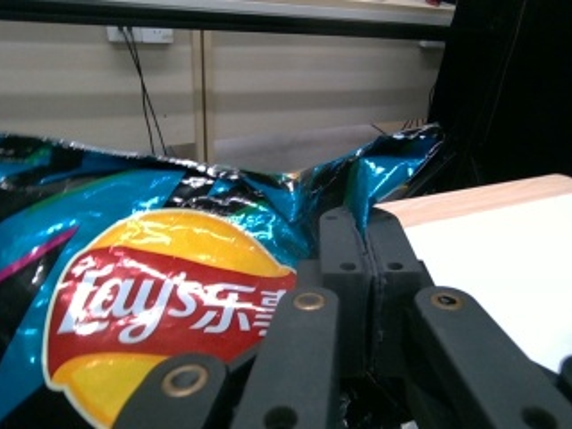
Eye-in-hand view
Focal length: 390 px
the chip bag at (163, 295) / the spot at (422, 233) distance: 32 cm
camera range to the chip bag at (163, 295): 12 cm
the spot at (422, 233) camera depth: 39 cm
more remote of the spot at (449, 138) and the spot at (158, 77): the spot at (449, 138)
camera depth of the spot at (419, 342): 7 cm
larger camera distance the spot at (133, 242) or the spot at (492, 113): the spot at (492, 113)
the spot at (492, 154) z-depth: 145 cm
